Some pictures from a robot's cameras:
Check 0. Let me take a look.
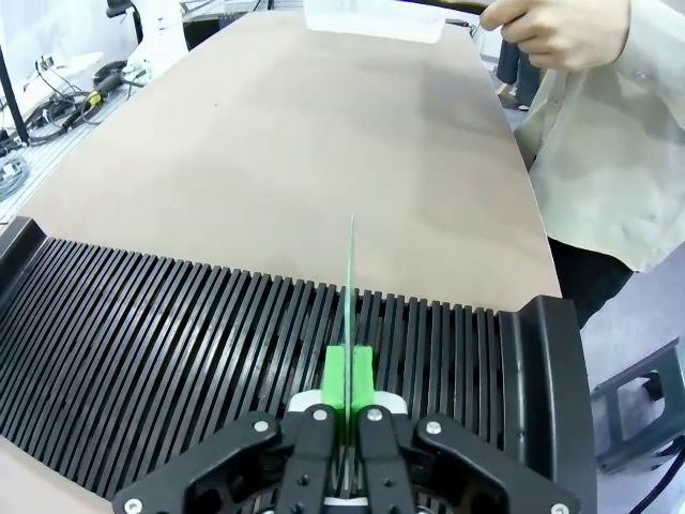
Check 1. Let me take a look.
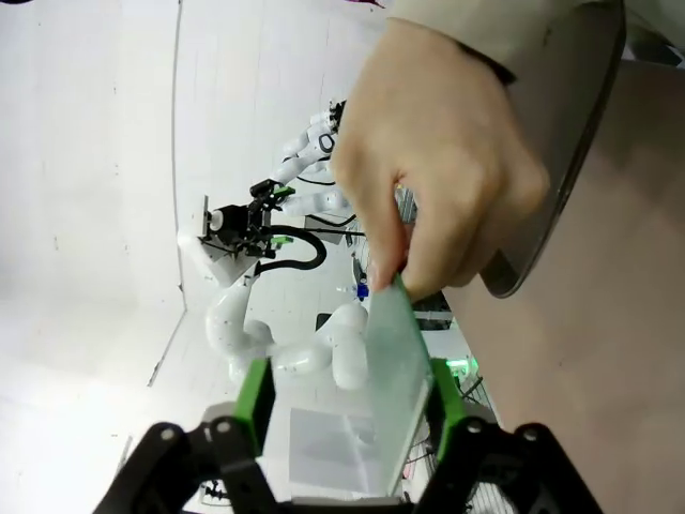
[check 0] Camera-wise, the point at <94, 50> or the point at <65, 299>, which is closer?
The point at <65, 299>.
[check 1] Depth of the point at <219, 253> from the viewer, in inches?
29.4 inches.
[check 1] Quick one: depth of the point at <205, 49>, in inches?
99.6 inches.
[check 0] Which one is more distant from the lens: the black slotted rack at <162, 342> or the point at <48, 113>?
The point at <48, 113>.
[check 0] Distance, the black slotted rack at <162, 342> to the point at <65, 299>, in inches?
4.1 inches.
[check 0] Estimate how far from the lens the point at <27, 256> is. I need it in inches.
10.7 inches.
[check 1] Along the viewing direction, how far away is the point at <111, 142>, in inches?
111.8 inches.
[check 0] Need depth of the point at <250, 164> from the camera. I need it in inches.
15.5 inches.
